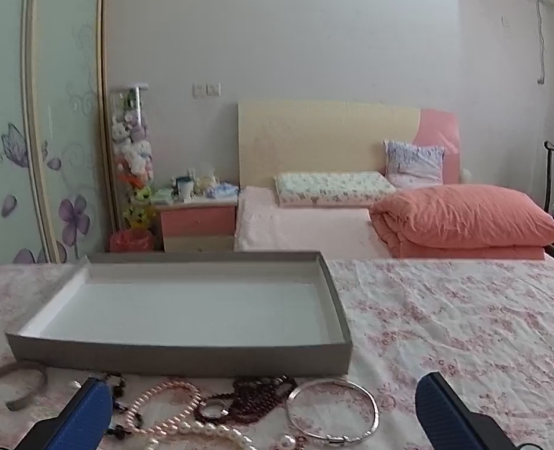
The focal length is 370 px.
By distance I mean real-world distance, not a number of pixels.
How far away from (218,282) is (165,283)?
69mm

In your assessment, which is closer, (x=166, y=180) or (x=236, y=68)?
(x=236, y=68)

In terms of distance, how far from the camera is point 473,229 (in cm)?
115.5

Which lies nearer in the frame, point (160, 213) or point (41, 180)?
point (41, 180)

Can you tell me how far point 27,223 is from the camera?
1.360 meters

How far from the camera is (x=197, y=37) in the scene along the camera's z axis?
209.1 cm

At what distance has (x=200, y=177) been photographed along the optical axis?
2.240 m

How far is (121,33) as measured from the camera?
2.033 meters

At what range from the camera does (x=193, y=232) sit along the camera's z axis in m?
2.082

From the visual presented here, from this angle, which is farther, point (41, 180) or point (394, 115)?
point (394, 115)

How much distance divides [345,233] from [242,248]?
0.455 metres

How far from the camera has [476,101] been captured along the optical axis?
7.556 ft

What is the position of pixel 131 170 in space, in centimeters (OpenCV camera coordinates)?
(-87.4, -35.0, 209.8)

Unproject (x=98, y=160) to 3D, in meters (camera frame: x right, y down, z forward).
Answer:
(-1.116, -0.433, 2.099)

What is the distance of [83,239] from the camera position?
1876mm

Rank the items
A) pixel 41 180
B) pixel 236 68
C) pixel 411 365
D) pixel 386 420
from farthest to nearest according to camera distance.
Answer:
1. pixel 236 68
2. pixel 41 180
3. pixel 411 365
4. pixel 386 420

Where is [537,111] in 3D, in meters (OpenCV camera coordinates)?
(2.109, -1.008, 2.338)

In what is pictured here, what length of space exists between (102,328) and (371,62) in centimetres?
234.9

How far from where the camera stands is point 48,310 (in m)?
0.355

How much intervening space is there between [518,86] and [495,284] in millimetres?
2696

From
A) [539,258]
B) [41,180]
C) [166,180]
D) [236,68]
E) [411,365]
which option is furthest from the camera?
[166,180]

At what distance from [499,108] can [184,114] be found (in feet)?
7.458

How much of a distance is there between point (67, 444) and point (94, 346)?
0.232 m
